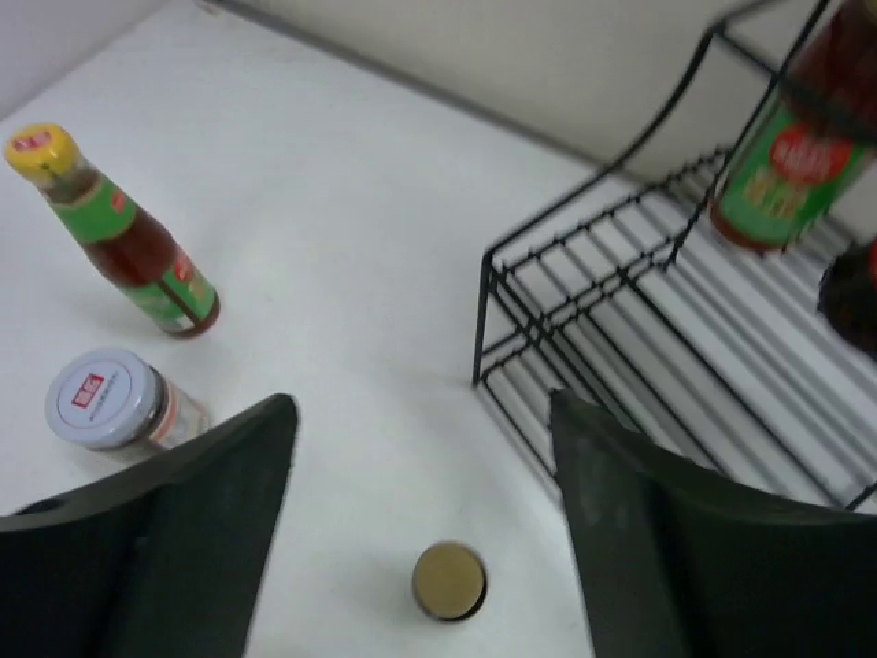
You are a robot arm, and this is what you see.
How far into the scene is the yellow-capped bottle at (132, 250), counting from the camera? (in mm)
approximately 348mm
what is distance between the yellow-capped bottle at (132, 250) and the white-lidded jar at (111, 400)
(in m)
approximately 0.099m
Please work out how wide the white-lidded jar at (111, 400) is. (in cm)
approximately 5.6cm
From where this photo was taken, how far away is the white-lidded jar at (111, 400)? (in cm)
approximately 31.8cm
